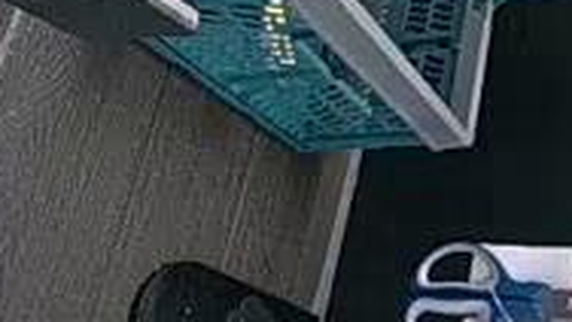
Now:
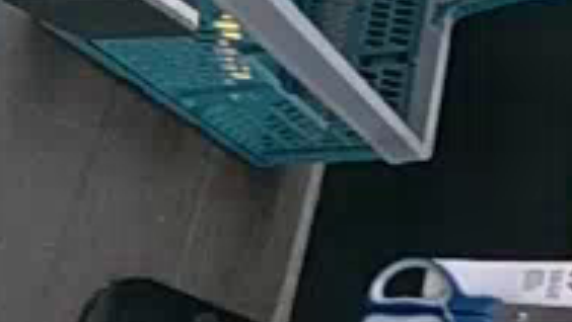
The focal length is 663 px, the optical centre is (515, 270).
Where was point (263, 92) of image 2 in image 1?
[309, 77]
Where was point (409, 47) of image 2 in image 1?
[451, 32]
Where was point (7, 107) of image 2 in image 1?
[66, 93]
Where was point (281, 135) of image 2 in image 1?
[325, 120]
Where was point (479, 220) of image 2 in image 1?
[519, 207]
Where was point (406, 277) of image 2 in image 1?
[452, 262]
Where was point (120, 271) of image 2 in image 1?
[170, 255]
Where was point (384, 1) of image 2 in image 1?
out of view
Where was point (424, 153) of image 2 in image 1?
[467, 139]
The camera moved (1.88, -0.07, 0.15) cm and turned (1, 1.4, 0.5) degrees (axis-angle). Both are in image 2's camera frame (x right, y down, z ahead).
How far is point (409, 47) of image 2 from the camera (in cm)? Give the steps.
Match in image 1: (451, 32)
Lens distortion: small
With the camera's turn undone = (451, 32) rotated by (-1, -1.4, -0.5) degrees = (433, 45)
Parallax in x = 433 - 409 = 24 px
Pixels from centre = 433 - 515 = -82 px
Depth = (focal length * move right - pixels from centre * move ahead) / parallax = (663 * 1.88 - (-82) * 0.15) / 24 = (1246.44 - (-12.3)) / 24 = 1258.74 / 24 = 52.4 cm
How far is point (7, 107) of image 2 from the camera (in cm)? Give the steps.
Match in image 1: (66, 93)
Lens distortion: too large to triangulate
Depth by eye ~ 35.7 cm
